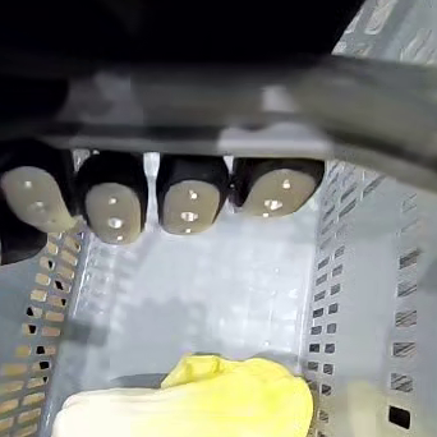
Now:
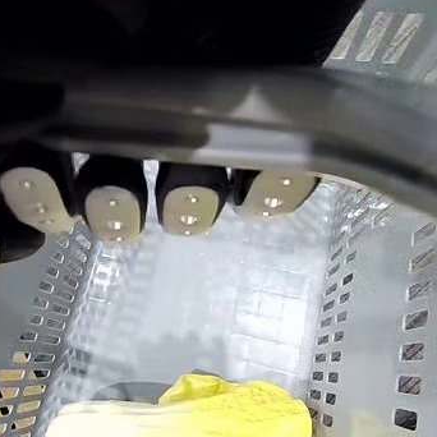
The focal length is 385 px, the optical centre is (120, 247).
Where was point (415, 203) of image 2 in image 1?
on the gripper
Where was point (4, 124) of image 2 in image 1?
on the gripper
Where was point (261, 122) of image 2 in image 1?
moved
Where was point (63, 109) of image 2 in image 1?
on the gripper
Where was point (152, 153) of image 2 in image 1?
on the gripper
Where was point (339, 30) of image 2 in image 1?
on the gripper
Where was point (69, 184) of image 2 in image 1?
on the gripper
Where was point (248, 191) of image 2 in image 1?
on the gripper
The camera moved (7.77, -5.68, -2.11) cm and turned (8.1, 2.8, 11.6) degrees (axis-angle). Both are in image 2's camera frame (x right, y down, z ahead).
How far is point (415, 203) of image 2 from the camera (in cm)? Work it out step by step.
Match in image 1: it moves with the camera, so can't triangulate
Depth by eye ≈ 6.0 cm
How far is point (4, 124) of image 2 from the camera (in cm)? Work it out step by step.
Match in image 1: it moves with the camera, so can't triangulate
Depth by eye ≈ 5.8 cm
